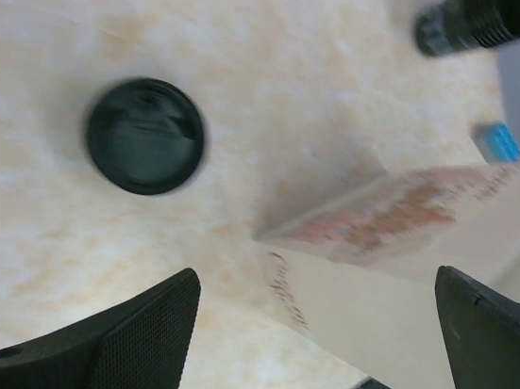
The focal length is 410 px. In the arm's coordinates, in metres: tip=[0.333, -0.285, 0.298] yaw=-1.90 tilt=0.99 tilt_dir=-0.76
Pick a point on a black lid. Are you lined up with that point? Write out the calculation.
Black lid: pixel (144, 137)
Spot straight below the gripper: (159, 241)
Error right in the picture ≈ -0.021 m
Error up in the picture ≈ 0.089 m
Picture right, in the arm's axes = (cos(yaw), sin(yaw)) = (cos(-1.90), sin(-1.90)) = (-0.323, -0.946)
Picture up, in the arm's axes = (-sin(yaw), cos(yaw)) = (0.946, -0.323)
Move = error right * picture right + error up * picture up = -0.021 * (-0.323, -0.946) + 0.089 * (0.946, -0.323) = (0.091, -0.009) m
Goal = tip + move = (0.333, -0.285) + (0.091, -0.009) = (0.424, -0.294) m
Distance to move = sqrt(0.091^2 + (-0.009)^2) = 0.091 m
Lined up (within 0.02 m)? 0.091 >= 0.02, so no
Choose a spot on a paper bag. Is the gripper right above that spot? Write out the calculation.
Paper bag: pixel (353, 259)
Spot straight below the gripper: (159, 241)
Error right in the picture ≈ 0.097 m
Error up in the picture ≈ -0.007 m
Picture right, in the arm's axes = (cos(yaw), sin(yaw)) = (cos(-1.90), sin(-1.90)) = (-0.323, -0.946)
Picture up, in the arm's axes = (-sin(yaw), cos(yaw)) = (0.946, -0.323)
Move = error right * picture right + error up * picture up = 0.097 * (-0.323, -0.946) + (-0.007) * (0.946, -0.323) = (-0.038, -0.090) m
Goal = tip + move = (0.333, -0.285) + (-0.038, -0.090) = (0.295, -0.375) m
Distance to move = sqrt((-0.038)^2 + (-0.090)^2) = 0.098 m
Lined up (within 0.02 m)? 0.098 >= 0.02, so no
